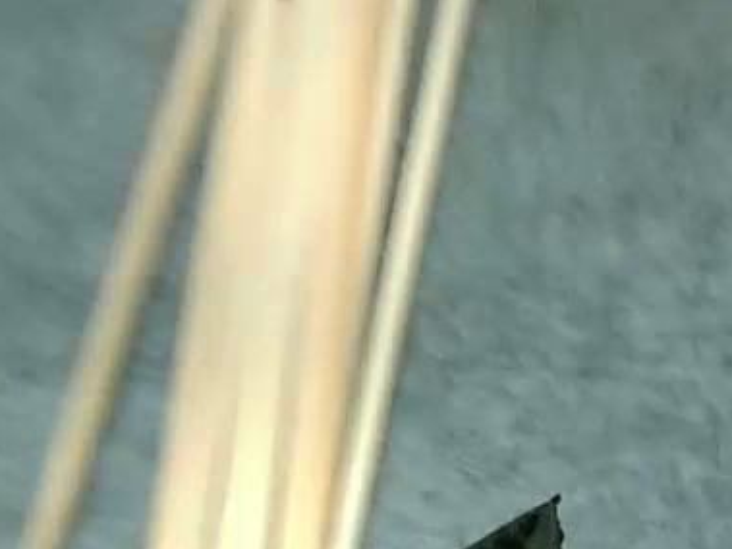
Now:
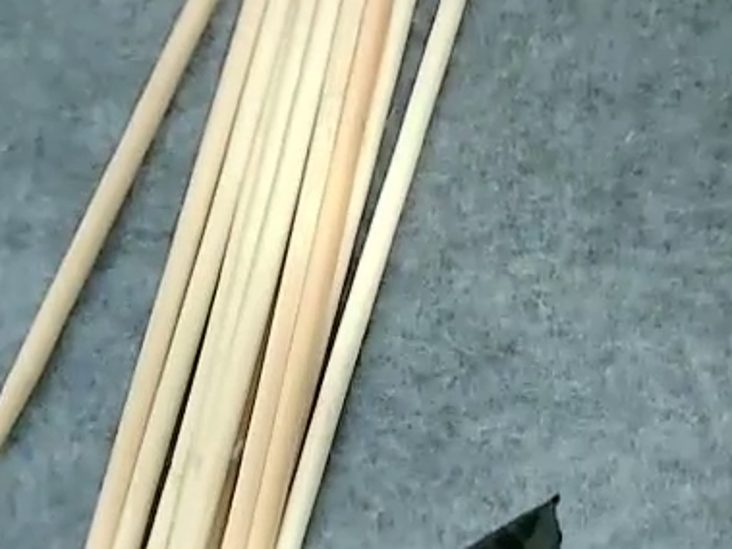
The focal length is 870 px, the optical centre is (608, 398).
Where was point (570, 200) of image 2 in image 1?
[563, 319]
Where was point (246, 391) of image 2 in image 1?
[267, 520]
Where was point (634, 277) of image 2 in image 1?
[627, 394]
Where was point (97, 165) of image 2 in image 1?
[100, 297]
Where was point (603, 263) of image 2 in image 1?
[597, 382]
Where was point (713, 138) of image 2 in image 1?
[698, 253]
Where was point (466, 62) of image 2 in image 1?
[452, 182]
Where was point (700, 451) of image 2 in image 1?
out of view
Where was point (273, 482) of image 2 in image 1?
out of view
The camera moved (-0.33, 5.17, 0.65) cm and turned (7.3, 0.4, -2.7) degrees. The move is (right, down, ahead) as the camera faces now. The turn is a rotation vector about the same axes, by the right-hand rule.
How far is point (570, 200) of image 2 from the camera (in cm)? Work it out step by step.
Match in image 1: (563, 319)
Lens distortion: small
With the camera's turn undone = (563, 319) rotated by (-7.3, -0.4, 2.7) degrees = (558, 428)
Disparity in y = 428 - 200 = 228 px
Pixels from centre = 428 - 398 = 30 px
Depth = (focal length * move down - pixels from centre * move ahead) / disparity = (870 * 5.17 - 30 * 0.65) / 228 = (4497.9 - 19.5) / 228 = 4478.4 / 228 = 19.6 cm
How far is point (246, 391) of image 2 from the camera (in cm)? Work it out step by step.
Match in image 1: (267, 520)
Lens distortion: small
With the camera's turn undone = (267, 520) rotated by (-7.3, -0.4, 2.7) degrees = (243, 619)
Disparity in y = 619 - 391 = 228 px
Pixels from centre = 619 - 398 = 221 px
Depth = (focal length * move down - pixels from centre * move ahead) / disparity = (870 * 5.17 - 221 * 0.65) / 228 = (4497.9 - 143.65) / 228 = 4354.25 / 228 = 19.1 cm
